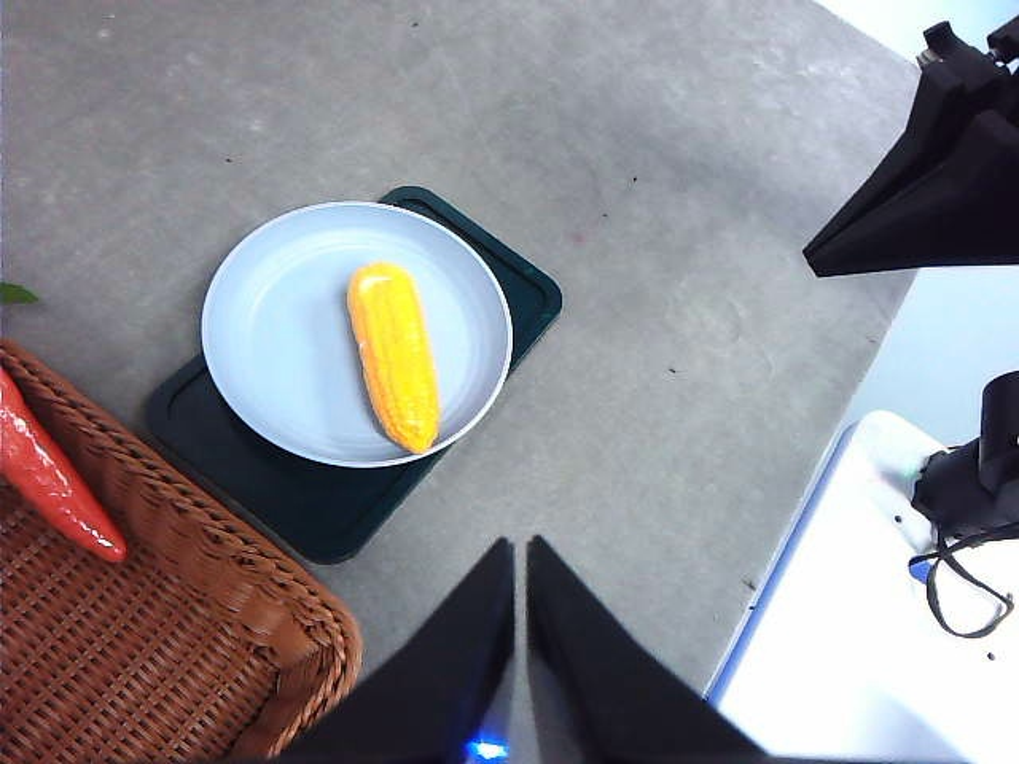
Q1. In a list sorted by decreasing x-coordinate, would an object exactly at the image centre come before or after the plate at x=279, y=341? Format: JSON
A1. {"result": "before"}

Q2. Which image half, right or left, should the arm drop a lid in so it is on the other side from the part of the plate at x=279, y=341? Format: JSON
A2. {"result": "right"}

